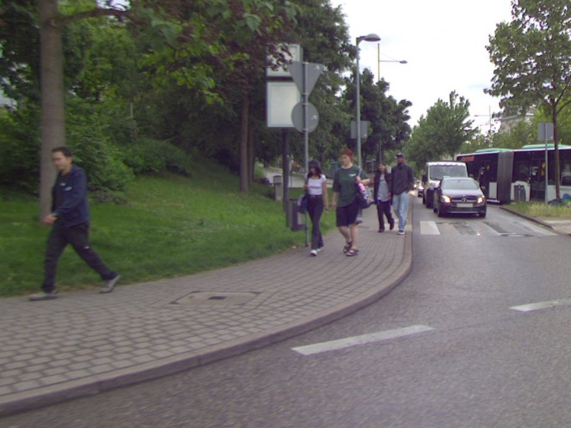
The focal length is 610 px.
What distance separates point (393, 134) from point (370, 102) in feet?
24.7

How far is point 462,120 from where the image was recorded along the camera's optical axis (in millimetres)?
59852

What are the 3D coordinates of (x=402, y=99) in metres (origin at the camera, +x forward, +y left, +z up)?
(44.74, -8.75, 8.20)

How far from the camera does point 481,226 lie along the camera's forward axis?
1688cm

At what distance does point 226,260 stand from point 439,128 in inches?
2094

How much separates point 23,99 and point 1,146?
1.90 meters

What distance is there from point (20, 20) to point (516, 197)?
69.7 ft

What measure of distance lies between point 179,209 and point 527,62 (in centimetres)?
1459

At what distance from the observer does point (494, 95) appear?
22181 mm

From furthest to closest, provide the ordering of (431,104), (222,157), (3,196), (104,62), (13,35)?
(431,104), (222,157), (104,62), (3,196), (13,35)

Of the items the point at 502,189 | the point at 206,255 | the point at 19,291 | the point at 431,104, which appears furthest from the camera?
the point at 431,104

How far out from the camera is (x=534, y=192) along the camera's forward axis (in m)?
28.5

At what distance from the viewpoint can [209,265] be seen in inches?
376

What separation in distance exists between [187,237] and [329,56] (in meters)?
12.6

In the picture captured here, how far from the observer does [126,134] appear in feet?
80.0

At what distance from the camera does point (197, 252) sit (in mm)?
10168

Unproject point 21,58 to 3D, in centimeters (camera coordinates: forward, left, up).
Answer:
(1400, 550, 320)

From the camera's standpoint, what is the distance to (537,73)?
20.6 m

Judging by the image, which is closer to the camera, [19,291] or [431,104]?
[19,291]

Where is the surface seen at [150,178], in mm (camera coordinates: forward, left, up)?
(23218, 4733, 1275)

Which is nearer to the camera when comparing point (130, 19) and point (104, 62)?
point (130, 19)

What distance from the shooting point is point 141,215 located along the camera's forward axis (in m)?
13.7

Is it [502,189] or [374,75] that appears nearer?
[502,189]
